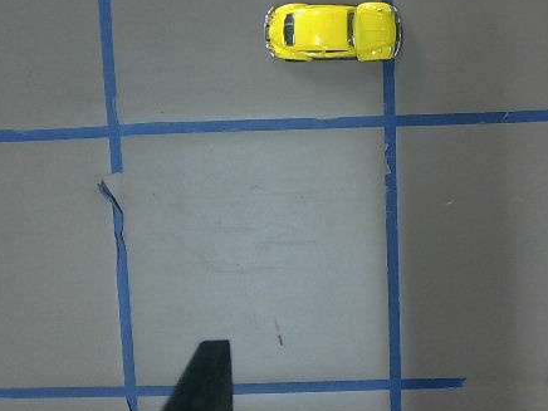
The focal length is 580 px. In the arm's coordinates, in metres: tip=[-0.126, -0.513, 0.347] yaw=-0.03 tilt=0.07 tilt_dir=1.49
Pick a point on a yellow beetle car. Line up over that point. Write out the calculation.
Yellow beetle car: pixel (301, 33)
Where the gripper would land: (375, 194)
Gap right in the picture ≈ -0.059 m
Gap up in the picture ≈ 0.136 m
Picture right, in the arm's axes = (cos(yaw), sin(yaw)) = (cos(-0.03), sin(-0.03)) = (1.000, -0.030)
Picture up, in the arm's axes = (-sin(yaw), cos(yaw)) = (0.030, 1.000)
Move = gap right × picture right + gap up × picture up = -0.059 × (1.000, -0.030) + 0.136 × (0.030, 1.000) = (-0.055, 0.138) m
New position = tip + move = (-0.126, -0.513) + (-0.055, 0.138) = (-0.181, -0.375) m
Length of the move = √((-0.055)² + 0.138²) = 0.149 m
Lined up already (within 0.02 m)? 0.149 ≥ 0.02, so no
